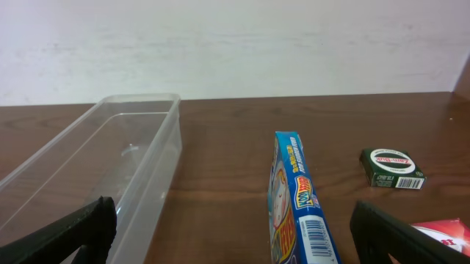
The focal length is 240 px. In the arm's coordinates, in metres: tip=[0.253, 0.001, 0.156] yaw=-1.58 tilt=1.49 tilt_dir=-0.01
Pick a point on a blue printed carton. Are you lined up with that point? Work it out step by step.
Blue printed carton: at (302, 244)
Where the gripper would land, going straight down: below the picture
Offset right in the picture ≈ 0.040 m
Offset up in the picture ≈ 0.030 m
Picture right, in the arm's axes = (cos(yaw), sin(yaw)) = (cos(-1.58), sin(-1.58)) = (-0.009, -1.000)
Picture up, in the arm's axes = (-sin(yaw), cos(yaw)) = (1.000, -0.009)
Move = offset right × picture right + offset up × picture up = 0.040 × (-0.009, -1.000) + 0.030 × (1.000, -0.009) = (0.030, -0.040) m
Goal = tip + move = (0.253, 0.001) + (0.030, -0.040) = (0.283, -0.039) m
Distance to move = √(0.030² + (-0.040)²) = 0.050 m
Lined up (within 0.02 m)? 0.050 ≥ 0.02, so no
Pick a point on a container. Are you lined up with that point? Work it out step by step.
Container: at (110, 158)
Where the gripper would land, going straight down: below the picture
Offset right in the picture ≈ -0.211 m
Offset up in the picture ≈ 0.248 m
Picture right, in the arm's axes = (cos(yaw), sin(yaw)) = (cos(-1.58), sin(-1.58)) = (-0.009, -1.000)
Picture up, in the arm's axes = (-sin(yaw), cos(yaw)) = (1.000, -0.009)
Move = offset right × picture right + offset up × picture up = -0.211 × (-0.009, -1.000) + 0.248 × (1.000, -0.009) = (0.250, 0.209) m
Goal = tip + move = (0.253, 0.001) + (0.250, 0.209) = (0.503, 0.210) m
Distance to move = √(0.250² + 0.209²) = 0.326 m
Lined up (within 0.02 m)? 0.326 ≥ 0.02, so no
